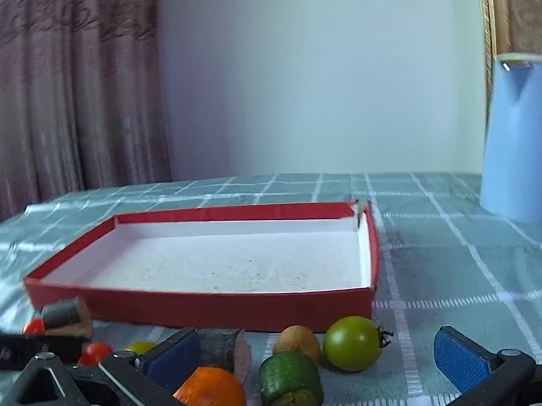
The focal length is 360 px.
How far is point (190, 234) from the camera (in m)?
0.423
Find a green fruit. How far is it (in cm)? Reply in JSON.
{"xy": [352, 344], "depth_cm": 19.5}
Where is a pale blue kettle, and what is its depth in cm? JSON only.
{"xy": [530, 161], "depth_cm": 41.3}
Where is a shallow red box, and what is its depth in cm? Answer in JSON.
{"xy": [267, 268], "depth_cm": 34.0}
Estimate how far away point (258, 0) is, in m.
1.072
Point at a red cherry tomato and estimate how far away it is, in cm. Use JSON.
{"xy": [90, 353], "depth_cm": 19.4}
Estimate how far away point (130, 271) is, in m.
0.343
